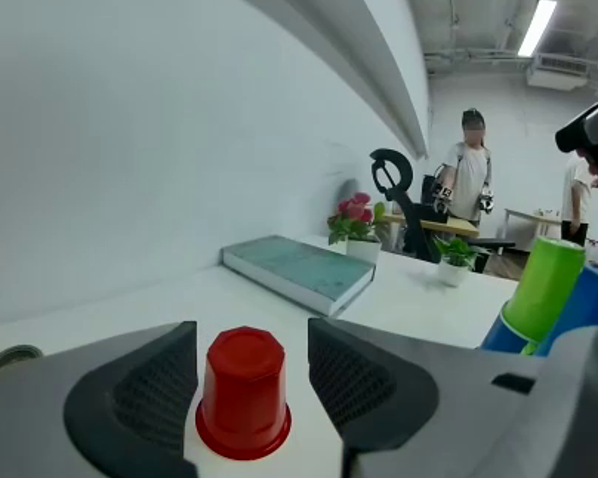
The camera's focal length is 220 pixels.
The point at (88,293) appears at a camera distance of twenty-three centimetres.
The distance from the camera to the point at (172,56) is twenty-four centimetres.
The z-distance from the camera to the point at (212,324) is twenty-six centimetres.
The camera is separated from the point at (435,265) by fifty-three centimetres.
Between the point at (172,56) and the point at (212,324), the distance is forty centimetres.
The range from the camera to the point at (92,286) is twenty-three centimetres.
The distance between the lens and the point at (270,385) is twelve centimetres.
